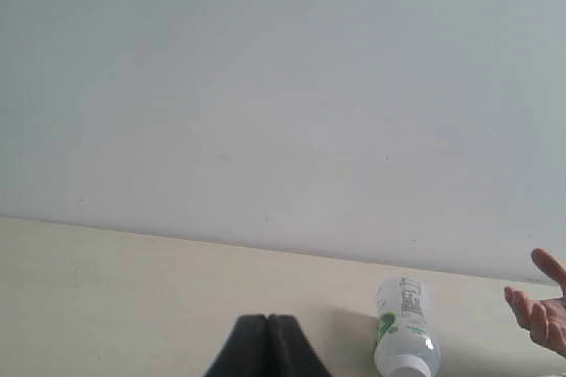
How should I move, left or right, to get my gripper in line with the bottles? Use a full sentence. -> For alignment with the bottles, the direction of travel is right.
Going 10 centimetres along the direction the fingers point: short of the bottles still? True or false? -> True.
